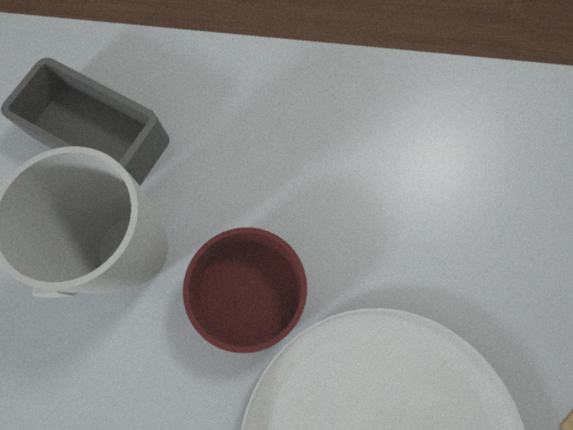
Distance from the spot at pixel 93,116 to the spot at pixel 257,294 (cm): 19.6
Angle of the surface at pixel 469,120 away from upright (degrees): 90
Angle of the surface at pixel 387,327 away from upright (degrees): 69
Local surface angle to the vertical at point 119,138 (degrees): 90
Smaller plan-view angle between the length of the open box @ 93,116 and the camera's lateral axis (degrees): 29
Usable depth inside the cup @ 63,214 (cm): 9.7
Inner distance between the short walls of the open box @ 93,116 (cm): 9.7
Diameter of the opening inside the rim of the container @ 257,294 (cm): 7.3
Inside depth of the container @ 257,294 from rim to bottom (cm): 3.1
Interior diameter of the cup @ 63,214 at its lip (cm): 7.0
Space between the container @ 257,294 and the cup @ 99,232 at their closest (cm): 2.0
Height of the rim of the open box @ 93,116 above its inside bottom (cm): 3.0
